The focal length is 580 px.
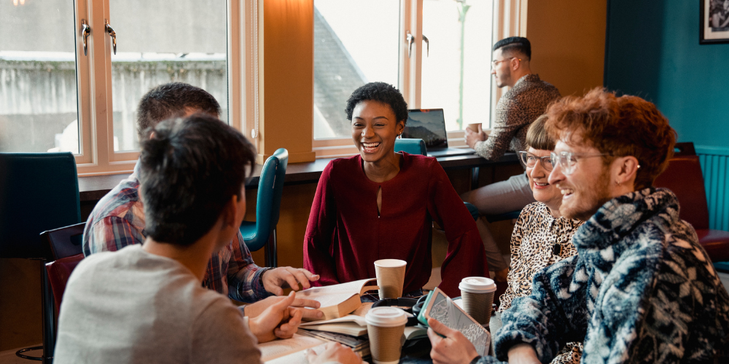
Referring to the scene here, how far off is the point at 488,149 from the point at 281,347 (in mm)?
2611

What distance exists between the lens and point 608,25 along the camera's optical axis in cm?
482

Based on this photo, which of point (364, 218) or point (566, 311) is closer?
point (566, 311)

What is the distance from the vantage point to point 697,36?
4.32m

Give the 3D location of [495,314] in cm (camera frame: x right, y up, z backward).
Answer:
(33, -34, -146)

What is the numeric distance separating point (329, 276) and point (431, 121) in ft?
6.24

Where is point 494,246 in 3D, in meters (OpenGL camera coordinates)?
(0.81, -0.40, -3.60)

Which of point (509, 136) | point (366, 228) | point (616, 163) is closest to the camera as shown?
point (616, 163)

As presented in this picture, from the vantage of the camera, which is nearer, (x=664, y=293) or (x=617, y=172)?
(x=664, y=293)

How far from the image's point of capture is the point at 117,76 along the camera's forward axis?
9.61ft

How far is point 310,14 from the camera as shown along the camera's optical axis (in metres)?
3.30

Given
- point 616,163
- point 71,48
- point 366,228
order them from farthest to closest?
1. point 71,48
2. point 366,228
3. point 616,163

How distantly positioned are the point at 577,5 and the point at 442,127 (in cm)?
174

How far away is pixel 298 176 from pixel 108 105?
101cm

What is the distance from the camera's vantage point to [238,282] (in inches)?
64.1

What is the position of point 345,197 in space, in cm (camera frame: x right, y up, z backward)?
(-7, -6, -215)

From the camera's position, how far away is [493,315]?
146 centimetres

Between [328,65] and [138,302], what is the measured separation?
3.01m

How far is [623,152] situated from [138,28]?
2600mm

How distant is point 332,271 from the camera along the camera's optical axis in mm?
2121

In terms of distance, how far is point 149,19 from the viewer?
2984mm

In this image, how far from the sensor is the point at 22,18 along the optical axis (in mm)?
2660

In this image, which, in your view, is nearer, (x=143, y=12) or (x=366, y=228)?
(x=366, y=228)
